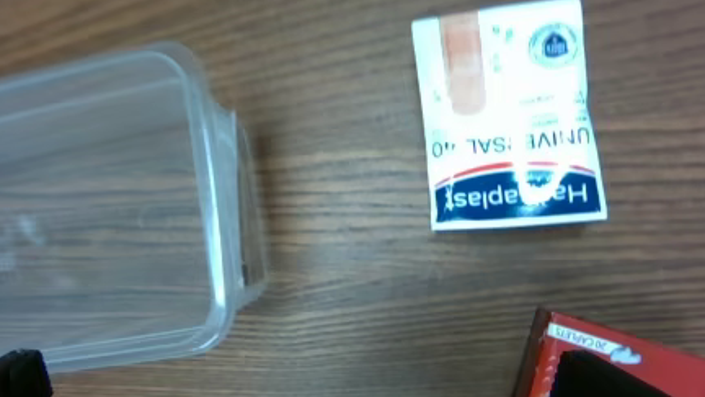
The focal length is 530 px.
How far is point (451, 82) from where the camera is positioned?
26.6 centimetres

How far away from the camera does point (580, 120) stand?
25.5 cm

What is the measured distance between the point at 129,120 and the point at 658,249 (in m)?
0.291

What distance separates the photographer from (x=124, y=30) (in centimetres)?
32.9

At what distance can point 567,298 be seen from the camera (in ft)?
0.945

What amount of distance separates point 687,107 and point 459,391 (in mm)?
188

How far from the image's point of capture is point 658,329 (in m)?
0.282

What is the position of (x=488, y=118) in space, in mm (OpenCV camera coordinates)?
(64, -39, 262)

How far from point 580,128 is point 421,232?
94 mm

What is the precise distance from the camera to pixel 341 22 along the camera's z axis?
312 mm

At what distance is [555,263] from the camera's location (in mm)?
290

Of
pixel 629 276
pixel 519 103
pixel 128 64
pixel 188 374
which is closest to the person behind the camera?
pixel 128 64

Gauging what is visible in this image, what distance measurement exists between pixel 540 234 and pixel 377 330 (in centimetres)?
10.1

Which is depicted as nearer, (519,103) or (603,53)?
(519,103)

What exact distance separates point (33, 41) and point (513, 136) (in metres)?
0.313

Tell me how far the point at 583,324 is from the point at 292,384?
0.153m

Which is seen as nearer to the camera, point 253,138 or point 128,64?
point 128,64

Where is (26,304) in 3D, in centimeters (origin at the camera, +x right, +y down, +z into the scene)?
(-21.1, 6.9, 32.2)

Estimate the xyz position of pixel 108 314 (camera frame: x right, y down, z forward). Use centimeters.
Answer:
(-15.2, 7.2, 31.5)

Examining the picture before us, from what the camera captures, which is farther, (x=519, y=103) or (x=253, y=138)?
(x=253, y=138)

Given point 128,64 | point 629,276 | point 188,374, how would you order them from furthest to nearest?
point 188,374
point 629,276
point 128,64

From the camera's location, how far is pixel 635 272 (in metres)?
0.285

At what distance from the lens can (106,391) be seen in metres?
0.312
